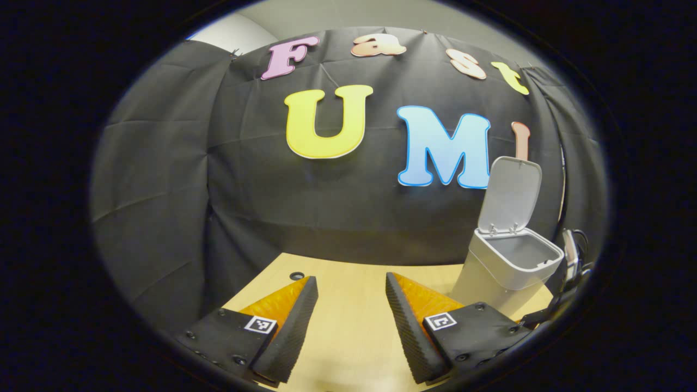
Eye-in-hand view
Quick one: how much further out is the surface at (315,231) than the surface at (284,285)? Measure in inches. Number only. 5.7
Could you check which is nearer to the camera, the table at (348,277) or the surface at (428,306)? surface at (428,306)
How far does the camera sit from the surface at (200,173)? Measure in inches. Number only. 24.5
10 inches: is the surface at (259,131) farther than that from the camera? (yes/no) Yes.
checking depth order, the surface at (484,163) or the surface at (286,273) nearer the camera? surface at (484,163)
